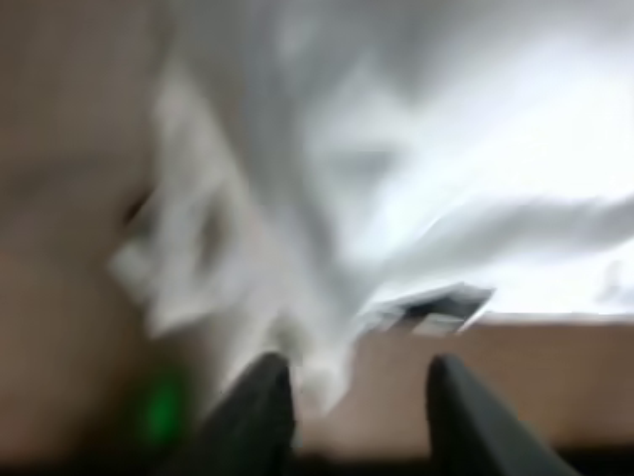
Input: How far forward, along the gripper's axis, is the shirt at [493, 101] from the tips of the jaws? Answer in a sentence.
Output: The axial distance from the jaws to the shirt at [493, 101] is 4.4 in.
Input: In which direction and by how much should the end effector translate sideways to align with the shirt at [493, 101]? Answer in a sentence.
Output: In the left-right direction, the shirt at [493, 101] is displaced from the claw by 1.8 in to the right.
